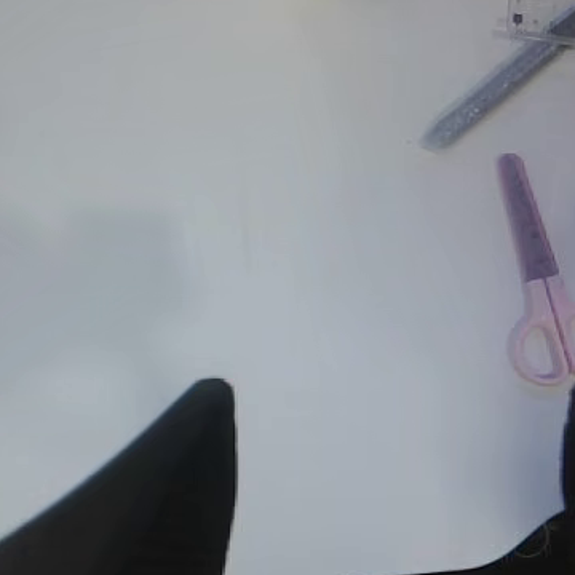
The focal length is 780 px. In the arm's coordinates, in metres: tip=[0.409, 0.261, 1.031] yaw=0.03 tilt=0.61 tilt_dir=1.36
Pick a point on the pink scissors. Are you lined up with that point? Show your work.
Pink scissors: pixel (547, 299)
Where the gripper would land, going straight down: (303, 409)
Offset right in the picture ≈ 0.123 m
Offset up in the picture ≈ 0.057 m
Picture right, in the arm's axes = (cos(yaw), sin(yaw)) = (cos(0.03), sin(0.03)) = (1.000, 0.030)
Picture up, in the arm's axes = (-sin(yaw), cos(yaw)) = (-0.030, 1.000)
Move = offset right × picture right + offset up × picture up = 0.123 × (1.000, 0.030) + 0.057 × (-0.030, 1.000) = (0.121, 0.061) m
Target = tip + move = (0.409, 0.261) + (0.121, 0.061) = (0.530, 0.322) m
Length of the move = √(0.121² + 0.061²) = 0.136 m
Lined up (within 0.02 m)? 0.136 ≥ 0.02, so no
